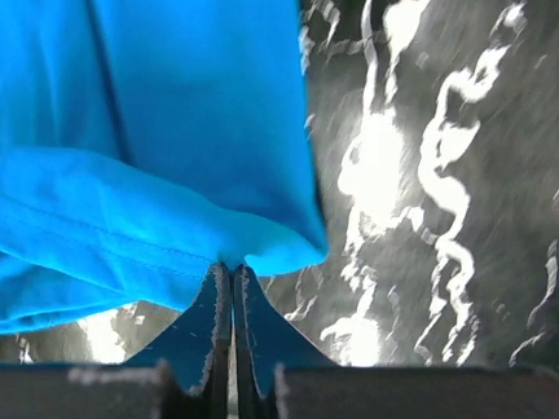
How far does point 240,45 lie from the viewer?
234 millimetres

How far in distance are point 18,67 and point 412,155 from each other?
204mm

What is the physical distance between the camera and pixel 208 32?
0.760 ft

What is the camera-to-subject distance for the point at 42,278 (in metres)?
0.171

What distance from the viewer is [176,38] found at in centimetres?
23.3

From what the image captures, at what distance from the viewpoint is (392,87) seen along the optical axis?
0.798 ft

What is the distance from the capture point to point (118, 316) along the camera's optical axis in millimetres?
340

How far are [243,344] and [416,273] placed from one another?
8.55 inches

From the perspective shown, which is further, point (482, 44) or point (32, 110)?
point (32, 110)

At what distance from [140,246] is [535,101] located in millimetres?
189

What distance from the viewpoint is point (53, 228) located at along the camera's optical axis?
15.6 cm

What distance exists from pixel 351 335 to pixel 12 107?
23.5 centimetres

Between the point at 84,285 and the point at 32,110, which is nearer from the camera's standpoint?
the point at 84,285

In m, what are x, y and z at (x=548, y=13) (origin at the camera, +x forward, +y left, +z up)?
(0.220, -0.112, 0.082)

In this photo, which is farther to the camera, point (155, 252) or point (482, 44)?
point (482, 44)

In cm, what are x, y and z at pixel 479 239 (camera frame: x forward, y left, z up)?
(27.3, -10.4, -1.6)

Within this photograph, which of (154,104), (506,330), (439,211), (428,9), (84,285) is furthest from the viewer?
(506,330)

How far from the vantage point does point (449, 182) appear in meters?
0.261

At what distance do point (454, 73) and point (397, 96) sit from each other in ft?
0.087

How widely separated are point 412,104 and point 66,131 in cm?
17.2

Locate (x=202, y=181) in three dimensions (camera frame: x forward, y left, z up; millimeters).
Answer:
(258, 40, 14)

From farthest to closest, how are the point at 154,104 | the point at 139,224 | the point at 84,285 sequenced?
the point at 154,104 > the point at 84,285 > the point at 139,224

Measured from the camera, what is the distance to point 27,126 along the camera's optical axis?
0.257 metres
